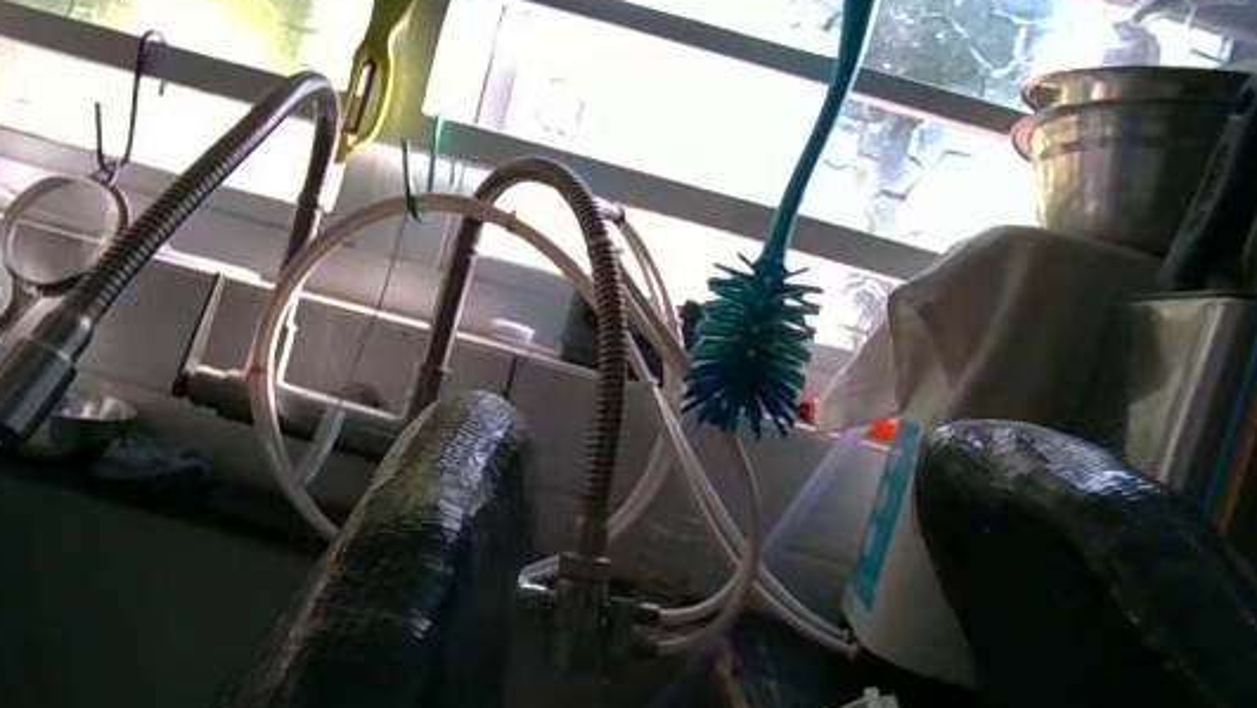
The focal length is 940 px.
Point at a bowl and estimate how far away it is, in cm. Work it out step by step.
Pixel: (1120, 164)
Edges: (1123, 100), (1123, 245)
Size in pixels = 245 - 100 = 145 px
True size ≈ 7.0 cm
Depth = focal length × true size / size in pixels = 940 × 7.0 / 145 = 45.4 cm
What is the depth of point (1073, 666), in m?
0.07
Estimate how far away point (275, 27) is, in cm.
61.1
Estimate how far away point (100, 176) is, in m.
0.58
